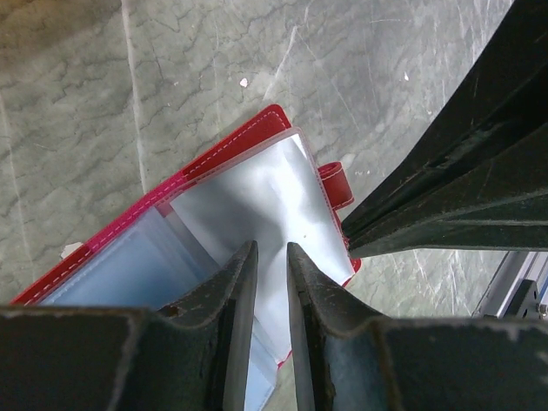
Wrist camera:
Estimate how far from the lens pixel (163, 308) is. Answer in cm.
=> 7cm
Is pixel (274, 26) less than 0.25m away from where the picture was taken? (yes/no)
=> Yes
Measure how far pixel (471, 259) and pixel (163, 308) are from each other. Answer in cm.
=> 30cm
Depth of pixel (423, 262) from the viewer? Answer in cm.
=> 25cm
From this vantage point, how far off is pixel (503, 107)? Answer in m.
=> 0.09m
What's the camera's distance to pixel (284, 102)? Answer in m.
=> 0.17m
